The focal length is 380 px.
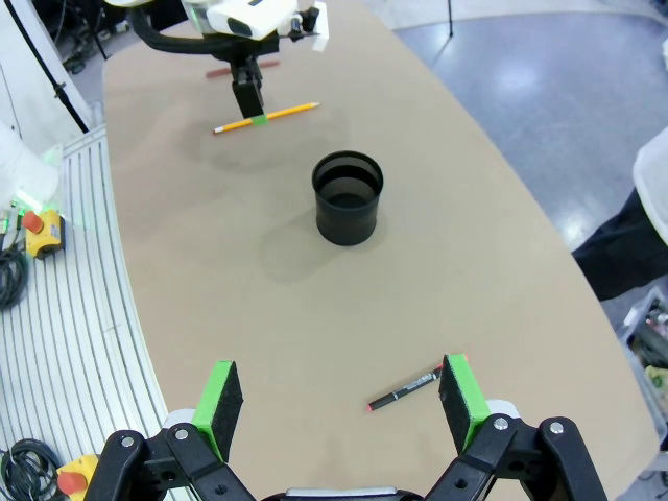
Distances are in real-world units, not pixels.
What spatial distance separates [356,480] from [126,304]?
490mm

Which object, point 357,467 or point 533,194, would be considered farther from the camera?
point 533,194

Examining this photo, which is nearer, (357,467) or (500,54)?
(357,467)

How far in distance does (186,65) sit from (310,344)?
60.1 centimetres

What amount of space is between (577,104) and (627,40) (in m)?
1.69

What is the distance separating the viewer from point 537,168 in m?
1.70

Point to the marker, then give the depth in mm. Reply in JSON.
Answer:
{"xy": [404, 390], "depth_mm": 423}

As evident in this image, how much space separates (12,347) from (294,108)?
0.76 metres

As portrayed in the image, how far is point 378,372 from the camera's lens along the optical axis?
0.44 metres

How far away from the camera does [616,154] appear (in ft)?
5.79

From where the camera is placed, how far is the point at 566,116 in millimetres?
1861

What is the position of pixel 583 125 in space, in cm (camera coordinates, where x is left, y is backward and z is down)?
(-151.0, -183.9, -80.4)

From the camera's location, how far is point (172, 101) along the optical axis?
0.62 m

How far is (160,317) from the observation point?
46.8 centimetres

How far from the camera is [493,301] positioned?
18.57 inches

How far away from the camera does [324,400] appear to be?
42.9 centimetres

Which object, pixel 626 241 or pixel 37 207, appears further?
pixel 626 241

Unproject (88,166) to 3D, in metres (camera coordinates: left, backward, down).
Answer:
(0.572, -0.738, -0.216)
